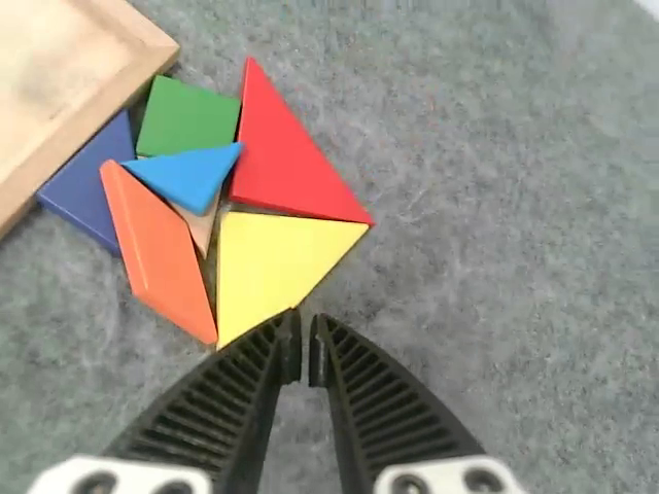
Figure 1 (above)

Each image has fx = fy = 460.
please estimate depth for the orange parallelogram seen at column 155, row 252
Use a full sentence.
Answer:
The orange parallelogram seen at column 155, row 252 is at a depth of 165 millimeters.
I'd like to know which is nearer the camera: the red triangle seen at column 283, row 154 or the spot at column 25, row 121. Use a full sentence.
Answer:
Between the red triangle seen at column 283, row 154 and the spot at column 25, row 121, the one more in the foreground is the spot at column 25, row 121.
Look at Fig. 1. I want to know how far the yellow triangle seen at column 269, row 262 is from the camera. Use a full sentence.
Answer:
Seen from the camera, the yellow triangle seen at column 269, row 262 lies at a depth of 193 millimeters.
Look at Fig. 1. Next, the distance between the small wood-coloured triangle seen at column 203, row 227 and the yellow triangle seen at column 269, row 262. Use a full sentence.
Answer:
The estimated distance from the yellow triangle seen at column 269, row 262 to the small wood-coloured triangle seen at column 203, row 227 is 30 millimeters.
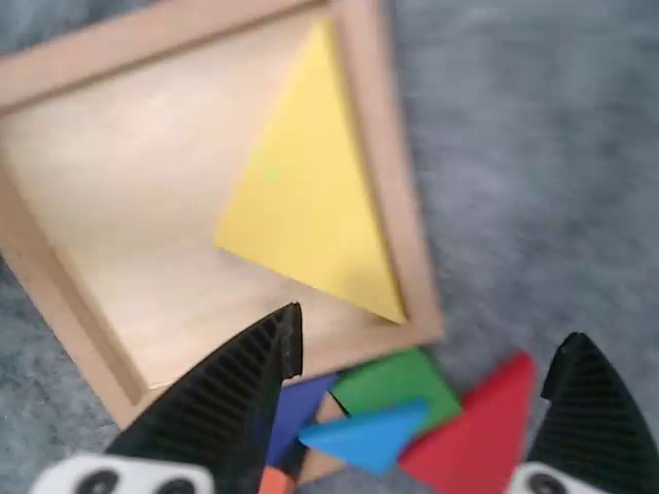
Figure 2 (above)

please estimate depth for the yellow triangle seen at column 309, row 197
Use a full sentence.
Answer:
Relative to the camera, the yellow triangle seen at column 309, row 197 sits at a depth of 148 millimeters.
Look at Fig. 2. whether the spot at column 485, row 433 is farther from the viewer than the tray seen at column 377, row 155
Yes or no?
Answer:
Yes
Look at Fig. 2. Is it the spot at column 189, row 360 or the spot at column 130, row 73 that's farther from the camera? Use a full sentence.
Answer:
Comparing the spot at column 130, row 73 and the spot at column 189, row 360, the more distant object is the spot at column 189, row 360.
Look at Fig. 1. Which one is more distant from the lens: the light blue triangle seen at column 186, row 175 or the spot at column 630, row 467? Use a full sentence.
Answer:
Of the pair the light blue triangle seen at column 186, row 175 and the spot at column 630, row 467, the one farther out is the spot at column 630, row 467.
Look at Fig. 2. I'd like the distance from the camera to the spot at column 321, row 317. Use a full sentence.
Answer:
The estimated depth of the spot at column 321, row 317 from the camera is 163 millimeters.
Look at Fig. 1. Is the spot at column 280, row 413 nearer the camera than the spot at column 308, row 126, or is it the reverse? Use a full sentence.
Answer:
Comparing the spot at column 280, row 413 and the spot at column 308, row 126, the smaller distance from the camera belongs to the spot at column 280, row 413.
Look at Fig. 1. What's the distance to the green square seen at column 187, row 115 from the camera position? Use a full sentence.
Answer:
Seen from the camera, the green square seen at column 187, row 115 lies at a depth of 186 millimeters.
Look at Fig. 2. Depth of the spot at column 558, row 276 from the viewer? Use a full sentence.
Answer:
The distance from the camera to the spot at column 558, row 276 is 167 millimeters.
